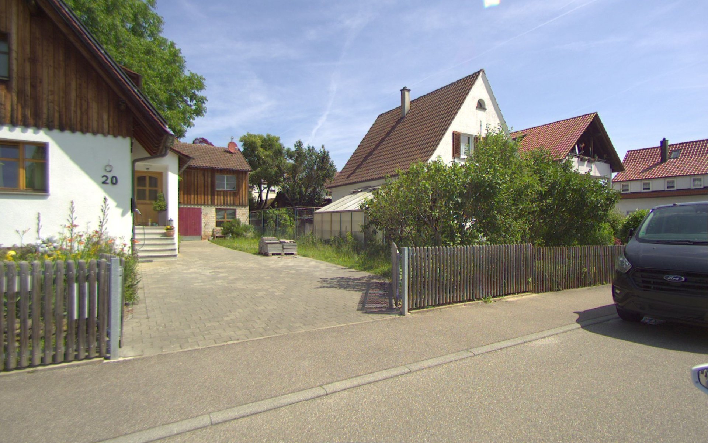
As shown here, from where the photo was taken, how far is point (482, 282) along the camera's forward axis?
728 centimetres

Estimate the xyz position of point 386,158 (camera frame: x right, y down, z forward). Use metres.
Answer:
(1.65, -3.51, 20.14)

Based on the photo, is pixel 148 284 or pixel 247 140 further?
pixel 247 140

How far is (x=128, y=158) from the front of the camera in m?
11.3

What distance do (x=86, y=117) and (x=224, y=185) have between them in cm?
1653

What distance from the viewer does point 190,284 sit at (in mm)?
7939

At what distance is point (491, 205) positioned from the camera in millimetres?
9478

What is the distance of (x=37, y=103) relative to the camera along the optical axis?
9.50 metres

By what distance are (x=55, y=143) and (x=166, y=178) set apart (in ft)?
13.4

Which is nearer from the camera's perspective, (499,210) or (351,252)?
(499,210)

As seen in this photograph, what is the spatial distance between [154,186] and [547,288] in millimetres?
13976

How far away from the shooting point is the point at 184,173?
24.6 m

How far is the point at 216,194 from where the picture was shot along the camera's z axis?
84.8 ft

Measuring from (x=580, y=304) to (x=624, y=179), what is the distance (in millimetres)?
36741

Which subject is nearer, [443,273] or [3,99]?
[443,273]

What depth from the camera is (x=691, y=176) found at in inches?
1241

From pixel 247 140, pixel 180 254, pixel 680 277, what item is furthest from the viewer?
pixel 247 140

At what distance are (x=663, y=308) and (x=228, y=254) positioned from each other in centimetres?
1247

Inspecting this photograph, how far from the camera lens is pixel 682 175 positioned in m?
32.0

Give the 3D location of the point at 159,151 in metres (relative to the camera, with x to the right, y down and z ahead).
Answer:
(-6.30, -2.25, 11.61)

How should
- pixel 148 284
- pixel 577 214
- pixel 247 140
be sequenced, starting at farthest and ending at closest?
pixel 247 140 → pixel 577 214 → pixel 148 284

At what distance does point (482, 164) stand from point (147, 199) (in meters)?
12.4

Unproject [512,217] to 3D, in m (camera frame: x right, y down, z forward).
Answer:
(4.26, -0.18, 9.97)
